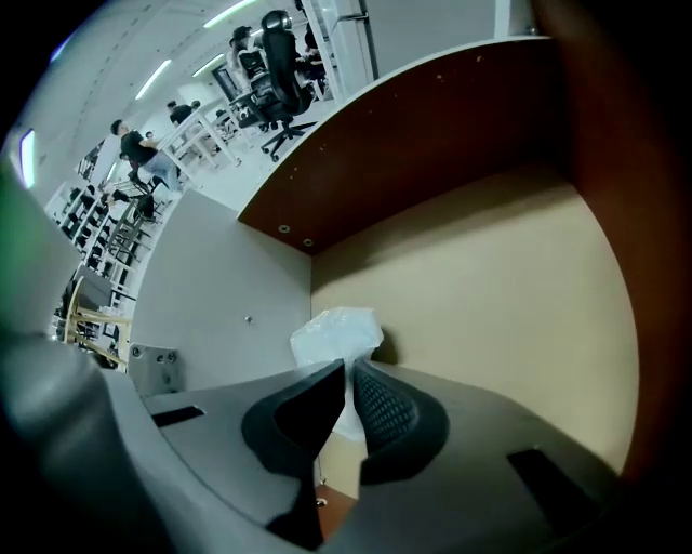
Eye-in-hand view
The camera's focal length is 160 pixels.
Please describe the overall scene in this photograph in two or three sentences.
The photograph is a wide-angle view from a gripper whose dark, textured fingertips are closing around a pale, translucent item inside a compartment with a light tan surface and reddish-brown sides. Beyond the compartment is a bright indoor workspace with people, chairs and tables. Long ceiling lights illuminate the room.
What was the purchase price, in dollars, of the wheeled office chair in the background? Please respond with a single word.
Unknown
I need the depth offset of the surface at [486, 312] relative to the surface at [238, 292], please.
Approximately -3.1cm.
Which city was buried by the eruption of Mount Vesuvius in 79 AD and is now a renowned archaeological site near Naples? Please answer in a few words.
The Roman city of Pompeii
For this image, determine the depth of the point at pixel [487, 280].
10.2cm, roughly.
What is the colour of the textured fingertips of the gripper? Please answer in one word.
Black
